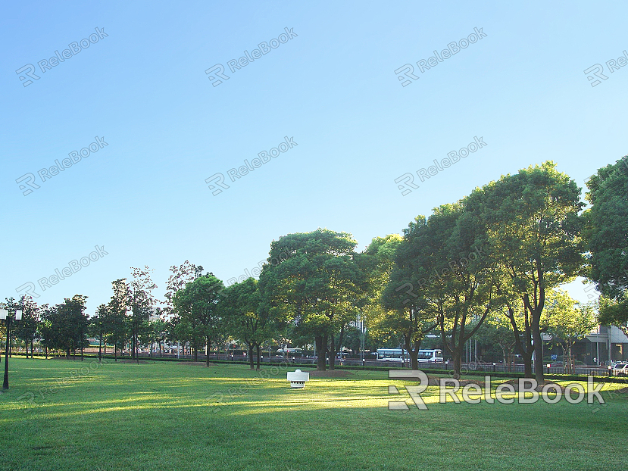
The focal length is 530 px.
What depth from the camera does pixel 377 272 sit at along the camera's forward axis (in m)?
47.5

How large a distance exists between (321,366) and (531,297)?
20393mm

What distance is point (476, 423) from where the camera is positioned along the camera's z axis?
14.5 meters

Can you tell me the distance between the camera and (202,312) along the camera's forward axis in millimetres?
67454

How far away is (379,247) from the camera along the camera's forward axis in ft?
166

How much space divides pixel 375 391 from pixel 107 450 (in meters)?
19.7

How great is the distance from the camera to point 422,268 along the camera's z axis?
38175 mm

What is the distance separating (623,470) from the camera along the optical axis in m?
9.14

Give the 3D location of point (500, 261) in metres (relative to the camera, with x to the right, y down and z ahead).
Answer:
(11.50, 1.62, 32.75)

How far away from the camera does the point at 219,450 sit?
10.4 m

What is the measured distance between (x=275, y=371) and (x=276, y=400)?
33.4 meters

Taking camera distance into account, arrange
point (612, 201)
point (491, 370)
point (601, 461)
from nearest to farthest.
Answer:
point (601, 461) → point (612, 201) → point (491, 370)

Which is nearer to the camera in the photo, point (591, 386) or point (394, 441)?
point (394, 441)

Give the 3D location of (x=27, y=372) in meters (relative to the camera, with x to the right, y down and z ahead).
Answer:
(-21.68, 10.36, 40.37)

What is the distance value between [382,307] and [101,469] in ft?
117

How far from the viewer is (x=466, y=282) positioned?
3766 centimetres

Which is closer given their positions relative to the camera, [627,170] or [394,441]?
[394,441]

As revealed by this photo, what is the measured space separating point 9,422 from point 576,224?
2955 cm

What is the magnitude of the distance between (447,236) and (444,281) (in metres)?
3.28

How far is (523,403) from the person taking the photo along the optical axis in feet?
68.1

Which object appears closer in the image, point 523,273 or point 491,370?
point 523,273

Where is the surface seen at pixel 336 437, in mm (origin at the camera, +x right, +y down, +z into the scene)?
(512, 4550, 11973)

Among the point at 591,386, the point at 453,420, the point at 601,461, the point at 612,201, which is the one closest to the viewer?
the point at 601,461
